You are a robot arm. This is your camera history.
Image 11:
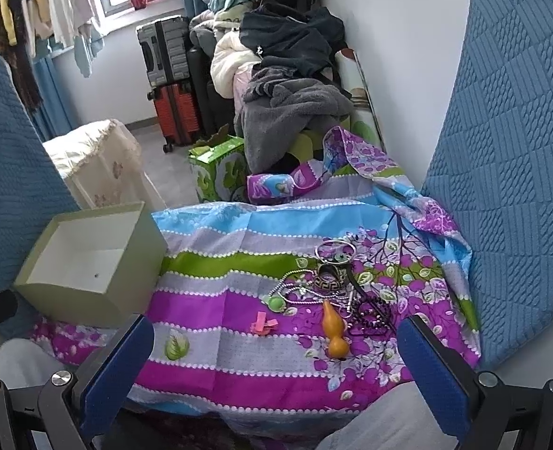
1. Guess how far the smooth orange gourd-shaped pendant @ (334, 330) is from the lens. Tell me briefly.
It's roughly 348 millimeters from the lens.
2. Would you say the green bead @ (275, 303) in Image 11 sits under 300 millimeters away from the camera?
No.
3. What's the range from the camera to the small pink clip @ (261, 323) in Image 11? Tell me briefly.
Somewhere near 370 millimeters.
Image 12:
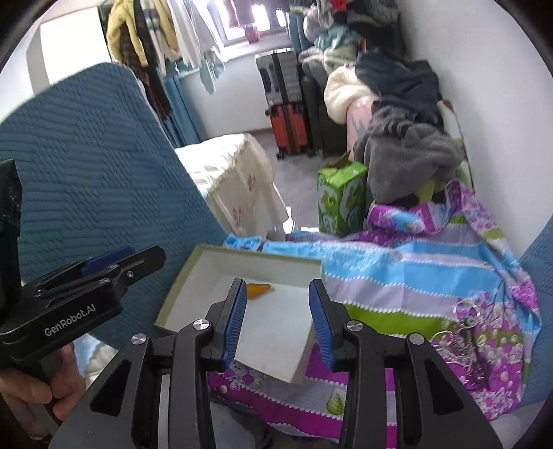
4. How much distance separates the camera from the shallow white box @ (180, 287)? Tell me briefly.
Somewhere near 347 millimeters.
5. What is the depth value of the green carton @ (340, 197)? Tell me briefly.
Looks like 723 millimeters.
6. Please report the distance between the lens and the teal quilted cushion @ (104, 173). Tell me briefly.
It's 227 millimeters away.
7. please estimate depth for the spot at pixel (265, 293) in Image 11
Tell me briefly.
I'd estimate 420 millimeters.
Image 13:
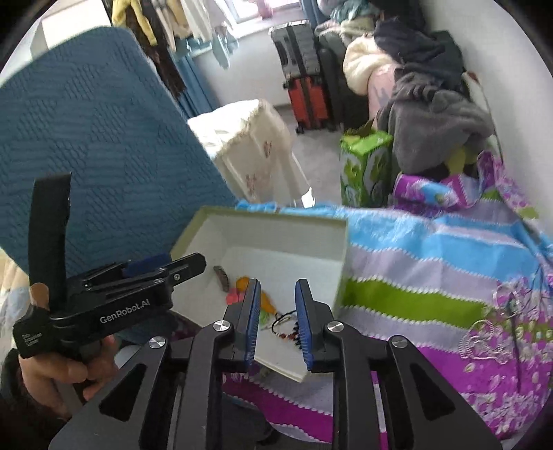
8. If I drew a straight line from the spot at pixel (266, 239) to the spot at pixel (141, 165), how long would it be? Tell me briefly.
Roughly 228 millimeters in a straight line.
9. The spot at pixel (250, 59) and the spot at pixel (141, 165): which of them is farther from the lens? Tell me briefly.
The spot at pixel (250, 59) sits farther back.
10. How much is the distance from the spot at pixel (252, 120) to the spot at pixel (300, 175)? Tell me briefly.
Straight line: 320 millimeters.
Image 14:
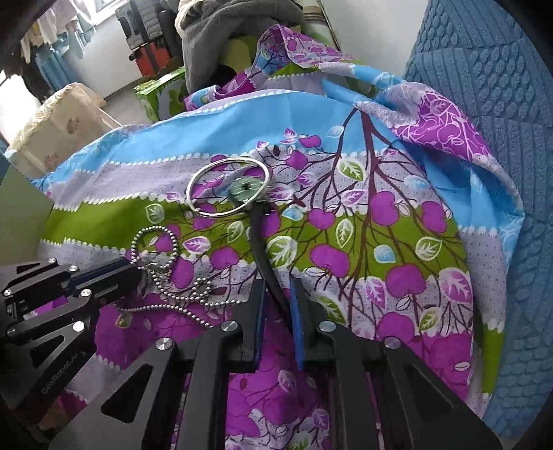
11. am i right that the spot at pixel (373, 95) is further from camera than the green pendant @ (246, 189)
Yes.
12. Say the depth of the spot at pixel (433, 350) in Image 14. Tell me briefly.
Somewhere near 80 millimeters.
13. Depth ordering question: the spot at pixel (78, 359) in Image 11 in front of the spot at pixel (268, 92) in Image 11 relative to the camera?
Yes.
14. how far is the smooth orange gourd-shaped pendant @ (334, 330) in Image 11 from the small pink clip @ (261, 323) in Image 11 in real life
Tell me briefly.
It comes to 98 millimeters.
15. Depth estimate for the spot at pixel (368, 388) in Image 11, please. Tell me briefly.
Somewhere near 302 millimeters.
